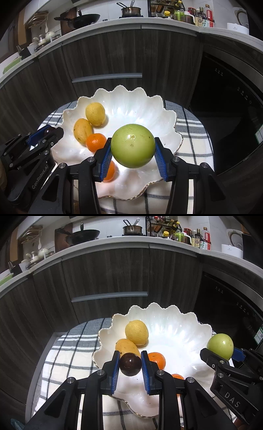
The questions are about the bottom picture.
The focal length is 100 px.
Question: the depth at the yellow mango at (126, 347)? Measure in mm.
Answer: 207 mm

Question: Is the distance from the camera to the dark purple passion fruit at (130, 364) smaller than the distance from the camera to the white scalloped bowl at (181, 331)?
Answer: yes

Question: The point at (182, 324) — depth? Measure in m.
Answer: 0.267 m

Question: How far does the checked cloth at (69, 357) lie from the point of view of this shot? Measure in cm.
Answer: 23.3 cm

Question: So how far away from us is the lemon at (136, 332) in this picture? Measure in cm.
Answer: 22.6 cm

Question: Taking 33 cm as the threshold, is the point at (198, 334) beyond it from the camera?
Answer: no

